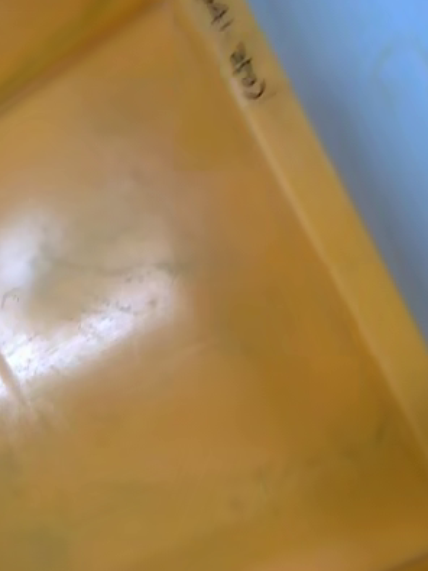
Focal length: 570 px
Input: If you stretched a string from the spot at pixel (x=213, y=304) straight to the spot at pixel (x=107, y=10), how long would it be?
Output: 4.9 inches.
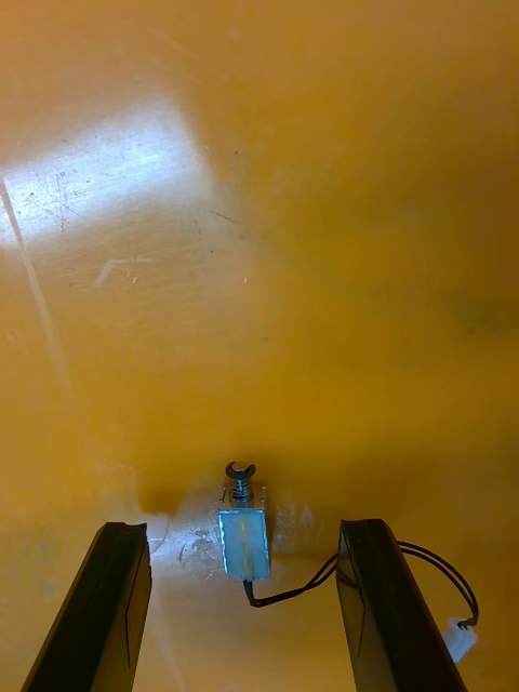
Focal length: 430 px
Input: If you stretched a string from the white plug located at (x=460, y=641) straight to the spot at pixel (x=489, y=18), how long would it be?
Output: 6.0 inches.
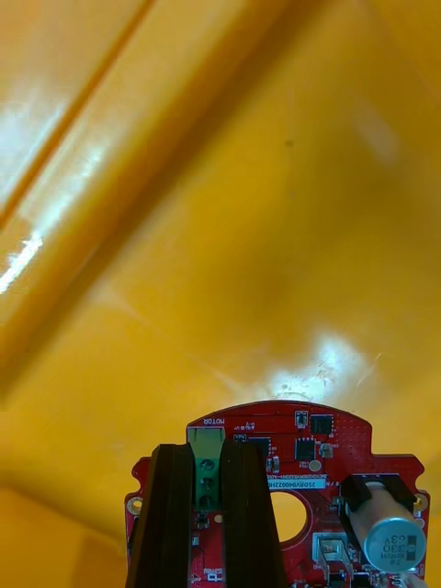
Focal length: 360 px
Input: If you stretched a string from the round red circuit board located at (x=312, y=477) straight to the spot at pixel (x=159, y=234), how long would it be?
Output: 4.4 inches.
